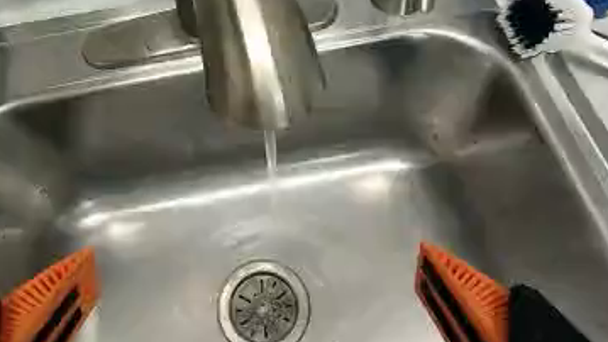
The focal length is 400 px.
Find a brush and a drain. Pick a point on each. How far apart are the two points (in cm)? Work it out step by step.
Brush: pixel (547, 17), depth: about 33.5 cm
Drain: pixel (265, 297), depth: about 50.6 cm
Difference across the image: about 37.1 cm
Depth difference = 50.6 - 33.5 = 17.1 cm
Straight-line distance = sqrt(difference across the image^2 + depth difference^2) = sqrt(37.1^2 + 17.1^2) = 40.9 cm
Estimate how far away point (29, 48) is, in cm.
42.2
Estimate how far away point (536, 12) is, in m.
0.34
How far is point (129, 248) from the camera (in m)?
0.53
